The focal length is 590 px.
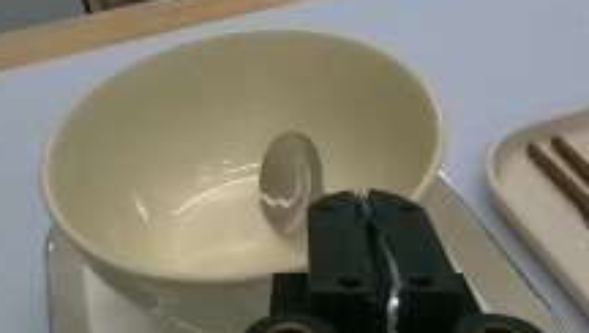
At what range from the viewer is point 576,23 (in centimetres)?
34.2

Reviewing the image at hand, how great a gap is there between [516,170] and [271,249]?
11.0 cm

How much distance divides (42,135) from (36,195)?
0.148ft

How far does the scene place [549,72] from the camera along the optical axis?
30.7 cm

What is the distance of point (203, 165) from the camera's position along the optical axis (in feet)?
0.763

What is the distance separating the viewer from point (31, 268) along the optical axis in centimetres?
23.1

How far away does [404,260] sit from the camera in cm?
8.3

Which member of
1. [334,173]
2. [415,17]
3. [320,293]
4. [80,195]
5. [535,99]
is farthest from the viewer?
[415,17]

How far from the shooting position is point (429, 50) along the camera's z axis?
1.082 feet

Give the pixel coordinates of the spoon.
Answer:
[290,178]

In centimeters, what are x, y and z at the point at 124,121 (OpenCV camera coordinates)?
(-6.0, -1.6, 20.9)

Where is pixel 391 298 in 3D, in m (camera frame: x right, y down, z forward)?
(0.013, 0.018, 0.080)

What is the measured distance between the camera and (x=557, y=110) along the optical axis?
0.928 feet

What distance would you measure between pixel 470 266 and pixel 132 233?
0.397ft

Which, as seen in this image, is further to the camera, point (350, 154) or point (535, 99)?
point (535, 99)

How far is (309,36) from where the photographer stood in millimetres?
219

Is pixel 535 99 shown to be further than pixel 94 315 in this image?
Yes

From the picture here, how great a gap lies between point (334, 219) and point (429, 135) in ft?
0.291
